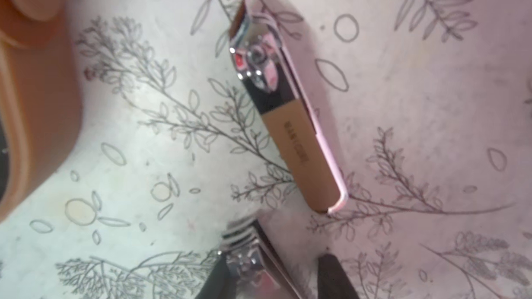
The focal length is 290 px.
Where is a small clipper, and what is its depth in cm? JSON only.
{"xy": [263, 66], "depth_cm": 6.2}
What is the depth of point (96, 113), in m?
0.078
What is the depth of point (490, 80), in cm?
7.8
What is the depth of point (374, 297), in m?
0.104
